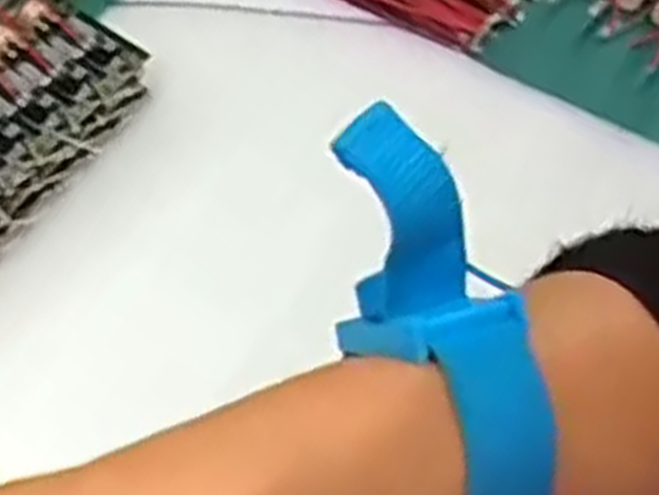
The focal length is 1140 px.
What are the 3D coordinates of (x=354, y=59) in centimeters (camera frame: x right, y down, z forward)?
(0.9, -6.8, 41.1)

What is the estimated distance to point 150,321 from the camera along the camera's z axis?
0.355 meters

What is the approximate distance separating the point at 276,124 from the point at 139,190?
0.054 metres

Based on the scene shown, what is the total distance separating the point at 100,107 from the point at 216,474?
8.60 inches

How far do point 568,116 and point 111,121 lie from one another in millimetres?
158

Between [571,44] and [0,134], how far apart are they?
216 mm

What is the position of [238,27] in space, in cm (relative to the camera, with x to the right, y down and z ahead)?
(-3.3, -8.0, 41.1)

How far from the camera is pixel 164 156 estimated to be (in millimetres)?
383

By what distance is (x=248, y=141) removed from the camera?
39.0 centimetres

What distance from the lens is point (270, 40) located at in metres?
0.410

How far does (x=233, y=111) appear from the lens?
1.284ft

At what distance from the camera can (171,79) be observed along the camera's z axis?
1.278ft

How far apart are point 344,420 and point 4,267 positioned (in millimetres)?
188

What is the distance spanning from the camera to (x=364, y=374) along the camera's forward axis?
0.635 feet

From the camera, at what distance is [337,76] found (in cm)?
40.5

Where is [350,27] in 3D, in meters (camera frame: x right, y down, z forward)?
(0.008, -0.081, 0.418)

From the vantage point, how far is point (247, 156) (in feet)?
1.277
